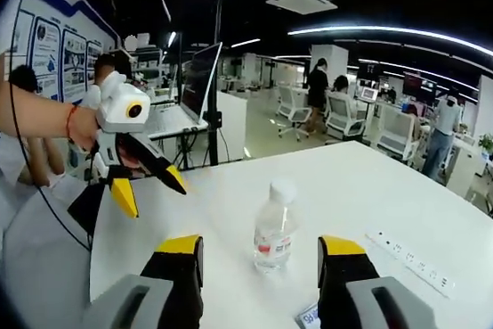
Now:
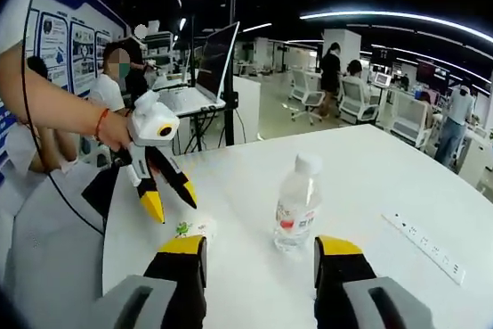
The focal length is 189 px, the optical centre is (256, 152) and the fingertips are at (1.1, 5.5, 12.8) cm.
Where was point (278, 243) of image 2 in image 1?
[258, 266]
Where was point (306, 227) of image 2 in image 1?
[283, 251]
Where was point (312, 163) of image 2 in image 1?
[285, 193]
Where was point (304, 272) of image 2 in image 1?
[284, 294]
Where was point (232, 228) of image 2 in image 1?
[216, 248]
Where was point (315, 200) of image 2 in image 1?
[290, 226]
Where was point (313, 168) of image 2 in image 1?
[287, 197]
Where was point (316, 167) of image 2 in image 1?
[289, 196]
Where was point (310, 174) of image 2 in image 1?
[283, 203]
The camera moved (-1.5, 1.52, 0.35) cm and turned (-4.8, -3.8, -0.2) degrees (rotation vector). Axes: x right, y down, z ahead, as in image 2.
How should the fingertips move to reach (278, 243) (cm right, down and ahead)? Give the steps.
In image 1: (258, 266)
Lens distortion: too large to triangulate
Depth by eye ≈ 28.4 cm
Right of the camera ≈ 3.5 cm
Down from the camera ≈ 15.0 cm
Offset = (right, down, depth) - fingertips = (3.5, 15.0, 28.4) - (1.1, 5.5, 12.8) = (2.4, 9.5, 15.6) cm
Is that point where the fingertips would close? no
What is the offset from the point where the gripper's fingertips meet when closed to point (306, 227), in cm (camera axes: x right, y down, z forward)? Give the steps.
In image 1: (283, 251)
Lens distortion: too large to triangulate
Depth by eye ≈ 24.8 cm
Right of the camera ≈ 7.1 cm
Down from the camera ≈ 10.7 cm
Offset = (right, down, depth) - fingertips = (7.1, 10.7, 24.8) - (1.1, 5.5, 12.8) = (6.0, 5.2, 12.0) cm
Is that point where the fingertips would close? no
